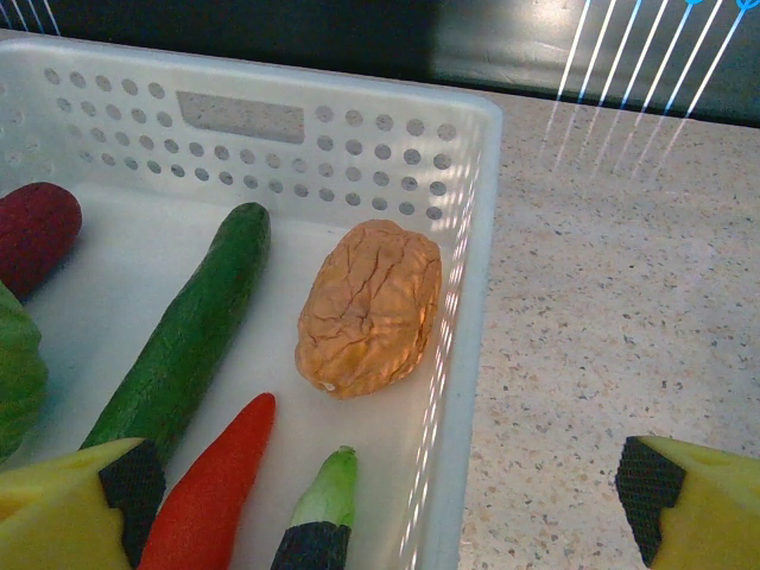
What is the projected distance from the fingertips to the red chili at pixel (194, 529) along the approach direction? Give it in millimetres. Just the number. 24
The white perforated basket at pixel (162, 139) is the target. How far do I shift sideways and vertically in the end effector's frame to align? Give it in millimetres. 123 to the left and 34 up
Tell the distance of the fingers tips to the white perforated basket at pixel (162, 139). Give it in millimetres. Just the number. 234
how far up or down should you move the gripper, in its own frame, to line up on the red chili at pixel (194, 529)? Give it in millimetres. 53 down
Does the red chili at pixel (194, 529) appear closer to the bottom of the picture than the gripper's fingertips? yes
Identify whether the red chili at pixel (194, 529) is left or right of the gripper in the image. left
